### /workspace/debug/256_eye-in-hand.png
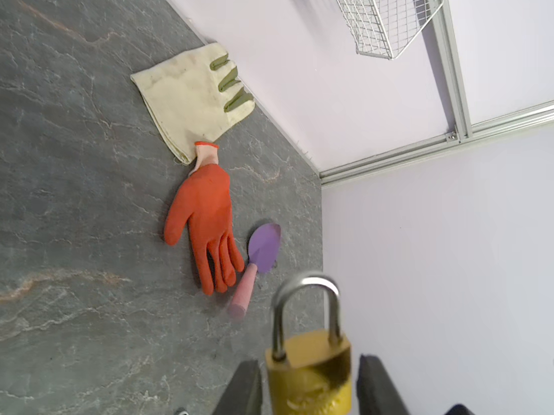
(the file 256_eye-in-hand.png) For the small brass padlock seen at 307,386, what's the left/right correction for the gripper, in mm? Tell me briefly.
Roughly 2 mm right.
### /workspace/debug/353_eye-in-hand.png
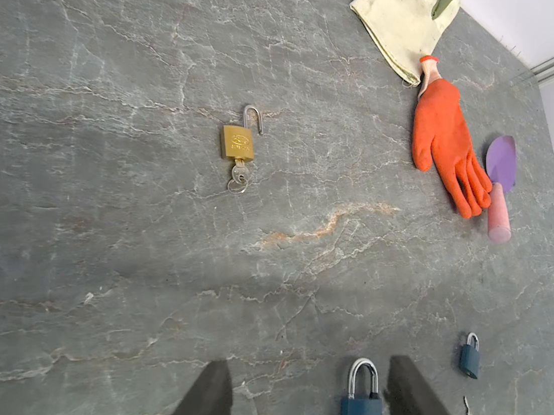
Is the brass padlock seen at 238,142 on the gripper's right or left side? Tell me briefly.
Going by the photo, left.
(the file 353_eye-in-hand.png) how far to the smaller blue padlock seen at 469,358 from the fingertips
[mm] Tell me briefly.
Approximately 345 mm.
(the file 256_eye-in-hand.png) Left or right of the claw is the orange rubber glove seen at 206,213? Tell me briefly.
Left, I think.
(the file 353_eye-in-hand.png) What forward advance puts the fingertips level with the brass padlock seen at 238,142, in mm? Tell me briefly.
192 mm in the pointing direction.
